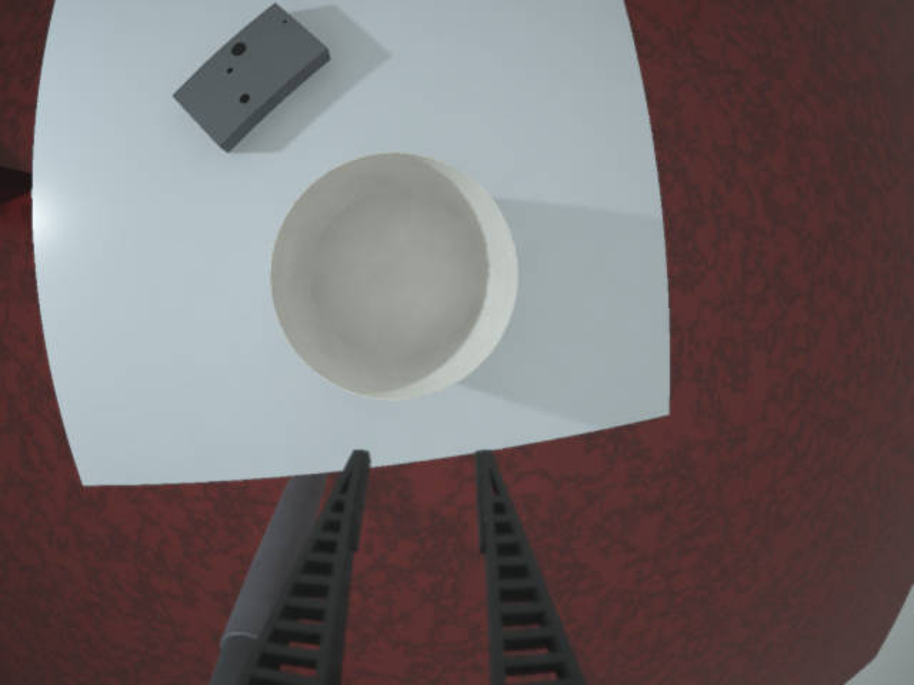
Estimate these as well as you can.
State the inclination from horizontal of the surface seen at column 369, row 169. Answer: approximately 81 deg
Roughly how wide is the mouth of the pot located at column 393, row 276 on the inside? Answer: approximately 200 mm
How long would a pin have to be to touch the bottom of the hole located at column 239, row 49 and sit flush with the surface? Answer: approximately 15 mm
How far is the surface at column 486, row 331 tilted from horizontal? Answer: approximately 81 deg
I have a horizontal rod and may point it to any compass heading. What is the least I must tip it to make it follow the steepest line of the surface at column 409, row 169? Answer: approximately 80 deg
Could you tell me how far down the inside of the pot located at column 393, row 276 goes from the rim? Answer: approximately 92 mm
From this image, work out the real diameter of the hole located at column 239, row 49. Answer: approximately 17 mm
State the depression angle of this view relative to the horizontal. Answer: approximately 78 deg
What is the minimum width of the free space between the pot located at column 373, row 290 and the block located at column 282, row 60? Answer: approximately 128 mm
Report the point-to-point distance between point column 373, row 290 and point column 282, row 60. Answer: approximately 260 mm
